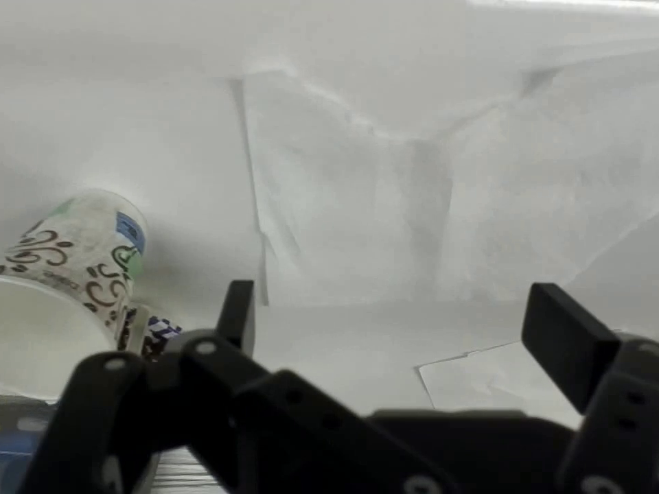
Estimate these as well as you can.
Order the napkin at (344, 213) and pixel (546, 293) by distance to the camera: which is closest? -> Pixel (546, 293).
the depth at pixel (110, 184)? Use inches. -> Approximately 12.9 inches.
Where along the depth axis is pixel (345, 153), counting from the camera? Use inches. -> Approximately 12.6 inches.
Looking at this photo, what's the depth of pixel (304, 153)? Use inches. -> Approximately 12.5 inches.
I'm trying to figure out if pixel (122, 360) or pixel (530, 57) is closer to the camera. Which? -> Pixel (122, 360).
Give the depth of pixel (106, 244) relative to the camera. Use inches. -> Approximately 11.2 inches.
